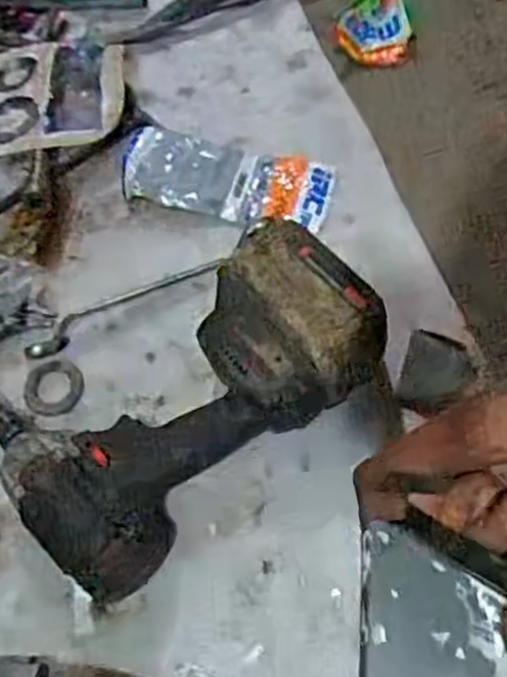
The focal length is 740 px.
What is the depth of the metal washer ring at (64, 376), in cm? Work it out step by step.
Opposite edges: (23, 388), (84, 388)
True size ≈ 4.6 cm
Size in the image = 84 − 23 = 61 px
Distance from the camera = focal length × true size ÷ size in the image = 740 × 4.6 ÷ 61 = 55.8 cm
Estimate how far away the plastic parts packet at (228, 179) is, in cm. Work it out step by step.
Opposite edges: (123, 160), (329, 205)
True size ≈ 17.7 cm
Size in the image = √((329 − 123)² + (205 − 160)²) = 211 px
Distance from the camera = focal length × true size ÷ size in the image = 740 × 17.7 ÷ 211 = 62.1 cm
